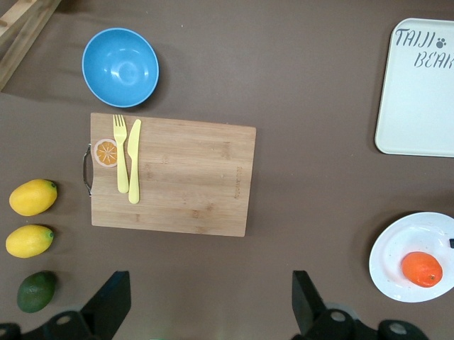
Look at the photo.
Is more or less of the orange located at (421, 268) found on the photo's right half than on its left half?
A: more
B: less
A: more

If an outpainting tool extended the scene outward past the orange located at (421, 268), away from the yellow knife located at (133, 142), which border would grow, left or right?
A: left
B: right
B: right

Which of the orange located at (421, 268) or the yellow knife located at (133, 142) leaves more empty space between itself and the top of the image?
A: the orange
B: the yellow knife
A: the orange

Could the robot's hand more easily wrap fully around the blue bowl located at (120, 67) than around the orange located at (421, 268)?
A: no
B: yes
A: no

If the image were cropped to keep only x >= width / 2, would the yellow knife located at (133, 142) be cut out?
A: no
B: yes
B: yes

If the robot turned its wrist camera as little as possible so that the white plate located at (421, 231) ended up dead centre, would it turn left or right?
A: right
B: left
A: right

